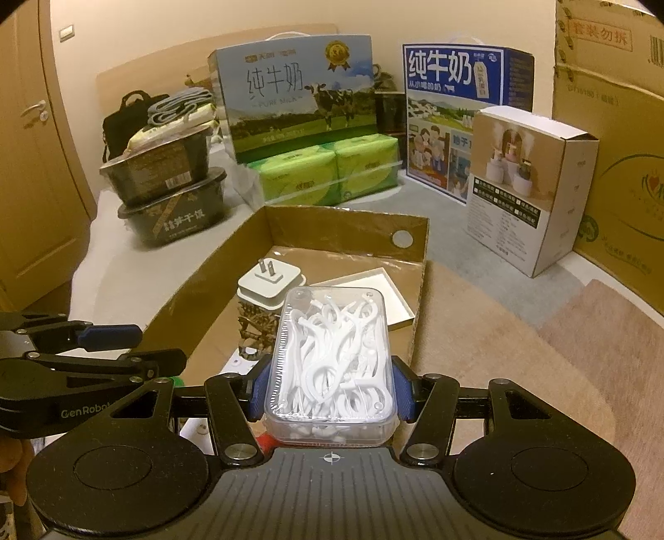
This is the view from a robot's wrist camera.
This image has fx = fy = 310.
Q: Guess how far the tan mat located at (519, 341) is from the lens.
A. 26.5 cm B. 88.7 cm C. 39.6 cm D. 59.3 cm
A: A
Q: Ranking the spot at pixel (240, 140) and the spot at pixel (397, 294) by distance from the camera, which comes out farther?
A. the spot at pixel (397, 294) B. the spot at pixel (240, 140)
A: B
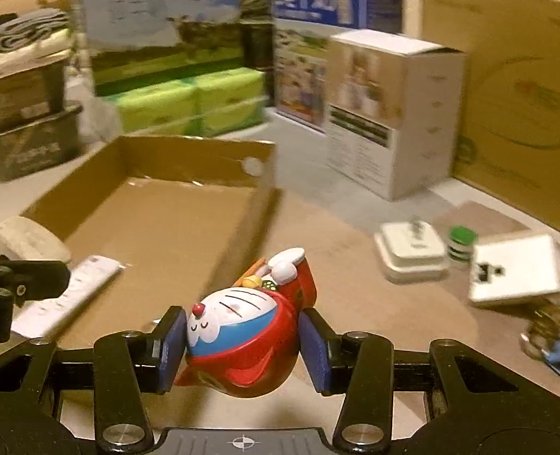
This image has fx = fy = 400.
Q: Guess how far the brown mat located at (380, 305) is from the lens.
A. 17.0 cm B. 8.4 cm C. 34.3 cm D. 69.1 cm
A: C
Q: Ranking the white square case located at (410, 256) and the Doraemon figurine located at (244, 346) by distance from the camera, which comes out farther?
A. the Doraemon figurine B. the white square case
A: B
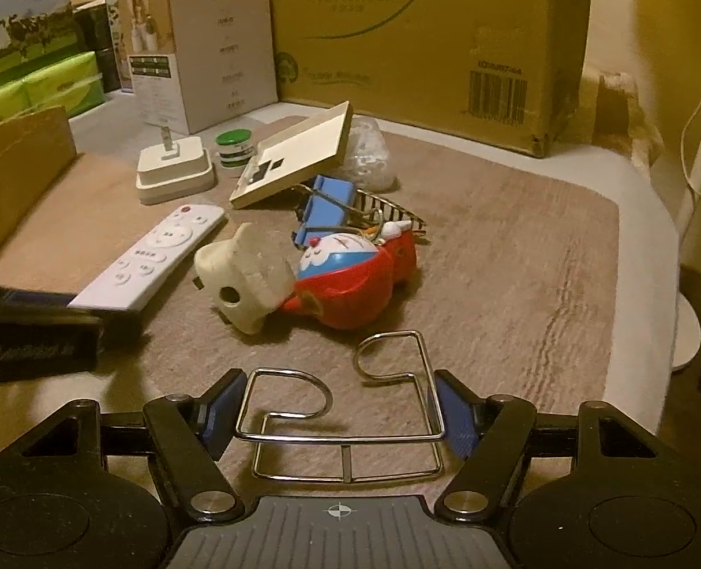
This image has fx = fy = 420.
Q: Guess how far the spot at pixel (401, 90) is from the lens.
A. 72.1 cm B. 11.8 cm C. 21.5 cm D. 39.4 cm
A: D
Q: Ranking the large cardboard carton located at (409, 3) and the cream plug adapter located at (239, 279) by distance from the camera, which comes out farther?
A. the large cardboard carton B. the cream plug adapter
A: A
